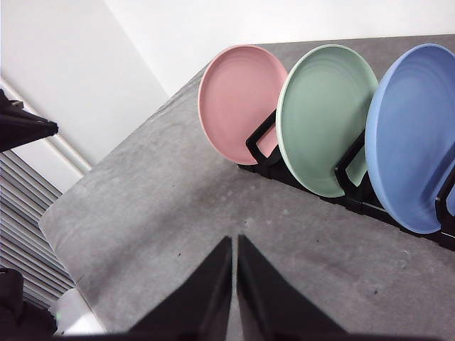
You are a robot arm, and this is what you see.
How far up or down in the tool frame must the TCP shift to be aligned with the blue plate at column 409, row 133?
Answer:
The TCP, moving up or down in the gripper's own frame to center on the blue plate at column 409, row 133, needs to go 2.3 cm down.
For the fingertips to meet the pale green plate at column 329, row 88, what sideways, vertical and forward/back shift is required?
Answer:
Shift 12.9 cm to the right, 1.8 cm up and 33.6 cm forward.
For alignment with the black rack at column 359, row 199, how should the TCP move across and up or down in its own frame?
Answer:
Aligning the claw with the black rack at column 359, row 199 in the tool frame takes 16.6 cm to the right and 11.9 cm down.
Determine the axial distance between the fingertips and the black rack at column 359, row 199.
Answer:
About 27.8 cm.
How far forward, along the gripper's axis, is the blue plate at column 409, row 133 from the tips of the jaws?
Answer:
Roughly 25.7 cm.
